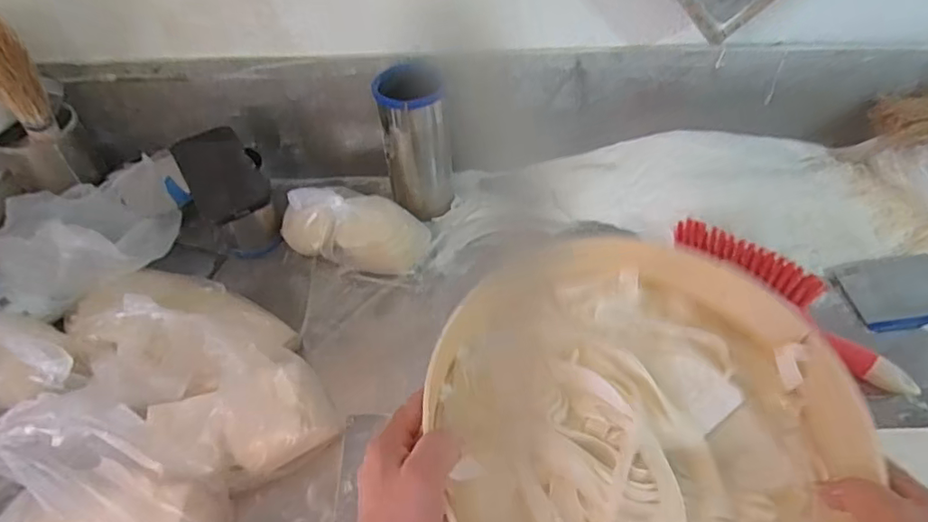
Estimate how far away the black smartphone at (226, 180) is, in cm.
70.6
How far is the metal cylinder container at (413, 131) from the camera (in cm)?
75.9
